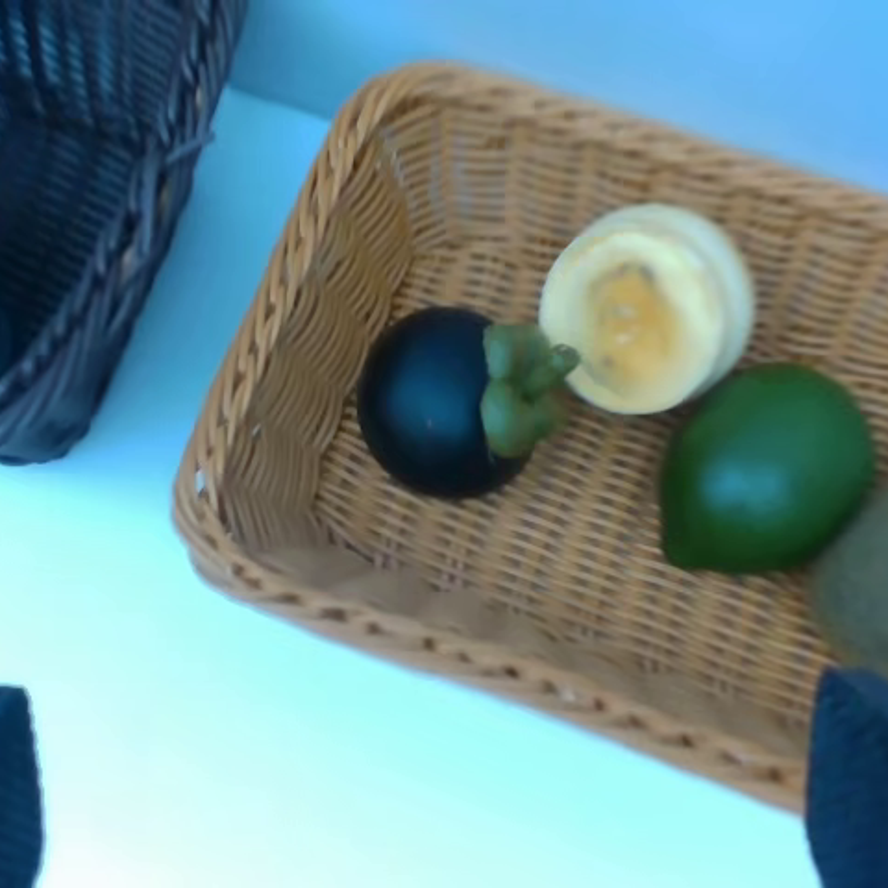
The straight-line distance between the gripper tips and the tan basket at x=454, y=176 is 323mm.
